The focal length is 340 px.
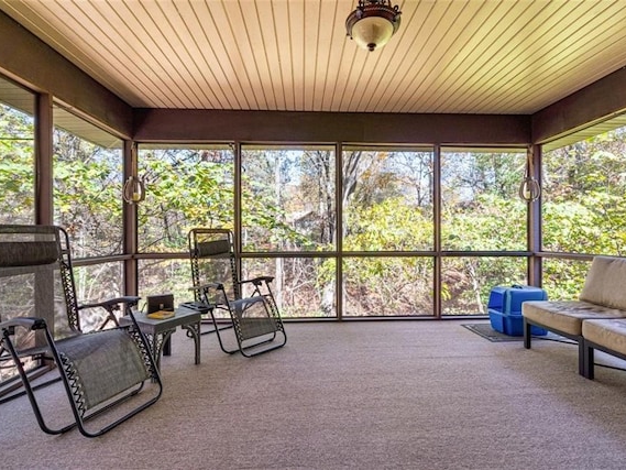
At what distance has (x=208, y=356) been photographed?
3262 mm

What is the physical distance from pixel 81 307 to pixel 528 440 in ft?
9.85

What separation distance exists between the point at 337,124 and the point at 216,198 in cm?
187

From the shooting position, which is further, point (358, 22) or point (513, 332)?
point (513, 332)

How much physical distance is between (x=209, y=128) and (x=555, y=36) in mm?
3726

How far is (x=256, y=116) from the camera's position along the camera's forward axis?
4.47 meters

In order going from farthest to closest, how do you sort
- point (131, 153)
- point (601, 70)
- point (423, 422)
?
point (131, 153), point (601, 70), point (423, 422)

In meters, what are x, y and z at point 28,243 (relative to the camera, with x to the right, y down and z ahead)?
(-1.98, 0.06, 2.43)

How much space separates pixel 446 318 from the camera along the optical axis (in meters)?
4.56

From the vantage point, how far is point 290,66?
3.23 metres

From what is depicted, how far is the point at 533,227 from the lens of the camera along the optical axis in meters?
4.57

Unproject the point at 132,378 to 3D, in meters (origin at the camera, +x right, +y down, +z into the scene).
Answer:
(-1.18, 0.93, 2.26)

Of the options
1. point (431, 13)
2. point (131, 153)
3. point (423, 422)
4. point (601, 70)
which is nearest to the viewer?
point (423, 422)

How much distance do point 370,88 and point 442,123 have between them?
1390 millimetres

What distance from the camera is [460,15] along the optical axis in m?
2.45

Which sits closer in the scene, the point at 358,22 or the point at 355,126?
the point at 358,22

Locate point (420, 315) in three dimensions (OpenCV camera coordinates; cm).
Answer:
(147, 109, 462)

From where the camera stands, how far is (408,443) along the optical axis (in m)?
1.86

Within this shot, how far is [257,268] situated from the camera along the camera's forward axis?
181 inches

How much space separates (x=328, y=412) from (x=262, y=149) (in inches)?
134

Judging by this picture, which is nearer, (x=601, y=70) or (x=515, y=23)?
(x=515, y=23)

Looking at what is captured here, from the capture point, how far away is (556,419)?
6.72ft

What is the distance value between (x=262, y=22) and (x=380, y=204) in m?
2.73
